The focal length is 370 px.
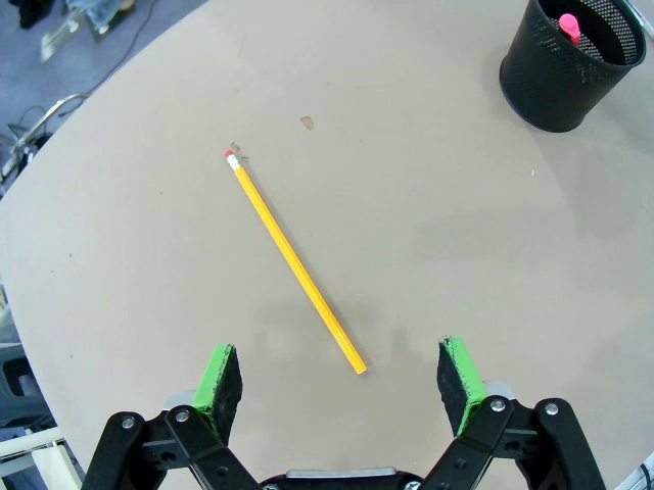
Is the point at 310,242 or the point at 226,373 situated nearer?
the point at 226,373

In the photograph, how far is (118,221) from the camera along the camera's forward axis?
28.2cm

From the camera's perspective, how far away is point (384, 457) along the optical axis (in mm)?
230

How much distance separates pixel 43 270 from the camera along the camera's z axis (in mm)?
294

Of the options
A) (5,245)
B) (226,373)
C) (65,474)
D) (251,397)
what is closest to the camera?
(226,373)

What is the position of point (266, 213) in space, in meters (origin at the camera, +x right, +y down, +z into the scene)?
(-0.042, -0.025, 0.255)

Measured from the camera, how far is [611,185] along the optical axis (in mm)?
223

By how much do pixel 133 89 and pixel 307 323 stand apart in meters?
0.269

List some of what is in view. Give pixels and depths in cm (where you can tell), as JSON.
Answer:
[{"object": "yellow pencil-like pen", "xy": [295, 263], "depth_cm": 24.9}, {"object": "black mesh holder", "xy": [568, 71]}, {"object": "red-pink tipped pen", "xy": [570, 22], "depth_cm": 13.5}]

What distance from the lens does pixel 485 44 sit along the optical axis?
249 millimetres

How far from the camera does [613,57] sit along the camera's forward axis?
0.168 meters

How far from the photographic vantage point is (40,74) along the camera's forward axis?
148.5 cm

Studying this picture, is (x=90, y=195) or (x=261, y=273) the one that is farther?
(x=90, y=195)

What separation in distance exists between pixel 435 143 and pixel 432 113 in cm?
2.4

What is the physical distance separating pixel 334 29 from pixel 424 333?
0.814ft

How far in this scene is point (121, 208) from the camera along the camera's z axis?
0.283m

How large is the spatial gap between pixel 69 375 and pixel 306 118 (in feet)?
1.033

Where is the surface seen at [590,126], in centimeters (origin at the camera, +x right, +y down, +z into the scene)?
(20.9, -9.9, 23.0)
